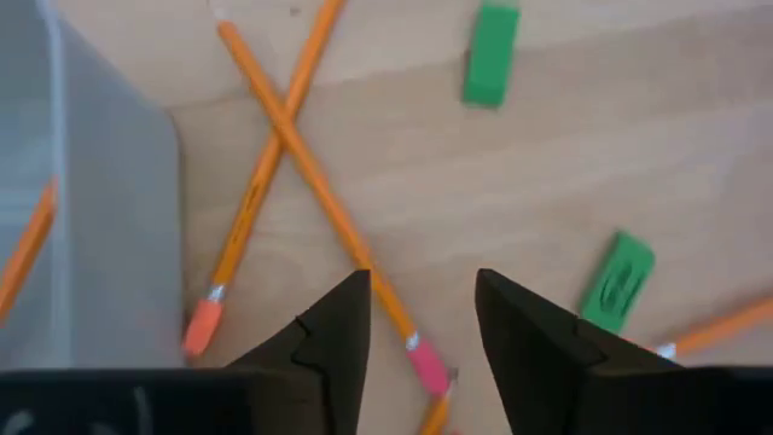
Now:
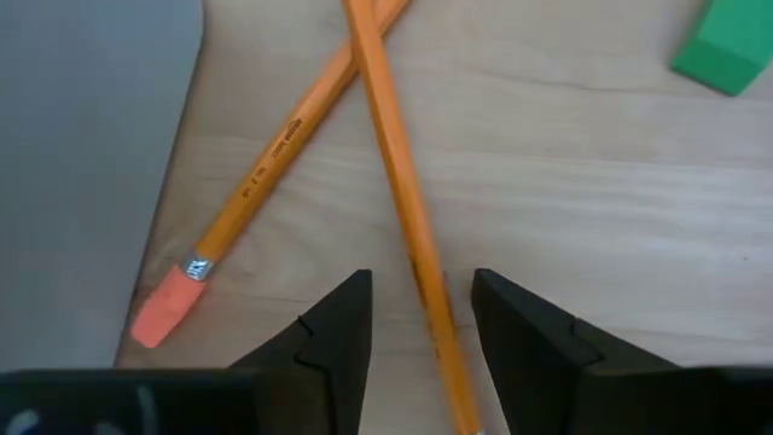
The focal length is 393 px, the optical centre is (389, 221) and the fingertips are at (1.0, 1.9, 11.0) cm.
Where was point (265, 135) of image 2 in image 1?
[237, 199]
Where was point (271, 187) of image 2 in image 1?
[249, 231]
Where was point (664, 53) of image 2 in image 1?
[457, 93]
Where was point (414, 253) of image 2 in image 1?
[350, 247]
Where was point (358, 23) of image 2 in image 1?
[276, 117]
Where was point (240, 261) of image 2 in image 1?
[242, 283]
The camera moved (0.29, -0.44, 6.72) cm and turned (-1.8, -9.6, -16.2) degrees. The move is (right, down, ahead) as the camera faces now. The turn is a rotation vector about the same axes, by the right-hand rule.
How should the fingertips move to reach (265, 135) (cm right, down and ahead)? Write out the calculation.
In image 1: (237, 199)
Lens distortion: small
Without the rotation = (237, 199) rotated by (1.8, 9.6, 16.2) degrees = (321, 157)
Disparity in x = 321 - 265 = 56 px
Pixels from centre = 321 - 389 = -68 px
Depth = (focal length · move right - pixels from centre · move ahead) / disparity = (393 · 0.29 - (-68) · 6.72) / 56 = (113.97 - (-456.96)) / 56 = 570.93 / 56 = 10.2 cm
Right of the camera = (x - centre x) · depth / focal length = (265 - 389) · 10.2 / 393 = -3.2 cm
Down from the camera = (y - centre y) · depth / focal length = (135 - 221) · 10.2 / 393 = -2.2 cm
From the fingertips = (right, down, depth) - fingertips = (-3.2, -2.2, 10.2) - (1.0, 1.9, 11.0) = (-4.2, -4.1, -0.8) cm
Between the fingers? no
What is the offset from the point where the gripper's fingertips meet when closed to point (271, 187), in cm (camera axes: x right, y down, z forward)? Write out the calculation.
In image 1: (249, 231)
Lens distortion: small
Without the rotation = (249, 231) rotated by (1.8, 9.6, 16.2) degrees = (323, 190)
Disparity in x = 323 - 271 = 52 px
Pixels from centre = 323 - 389 = -66 px
Depth = (focal length · move right - pixels from centre · move ahead) / disparity = (393 · 0.29 - (-66) · 6.72) / 52 = (113.97 - (-443.52)) / 52 = 557.49 / 52 = 10.7 cm
Right of the camera = (x - centre x) · depth / focal length = (271 - 389) · 10.7 / 393 = -3.2 cm
Down from the camera = (y - centre y) · depth / focal length = (187 - 221) · 10.7 / 393 = -0.9 cm
From the fingertips = (right, down, depth) - fingertips = (-3.2, -0.9, 10.7) - (1.0, 1.9, 11.0) = (-4.2, -2.8, -0.3) cm
Between the fingers? no
